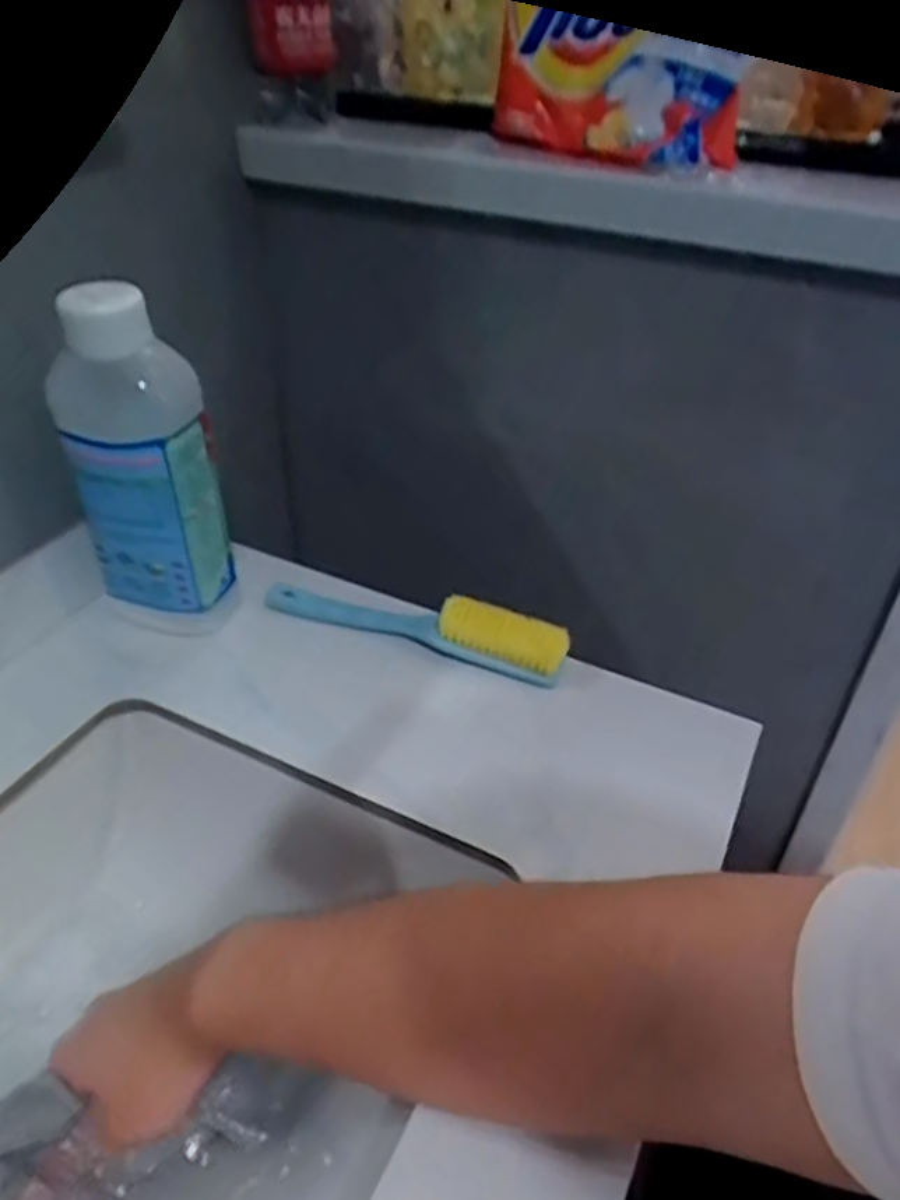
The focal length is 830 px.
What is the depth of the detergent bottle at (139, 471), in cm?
55.4
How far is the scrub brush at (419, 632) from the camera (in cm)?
59.6
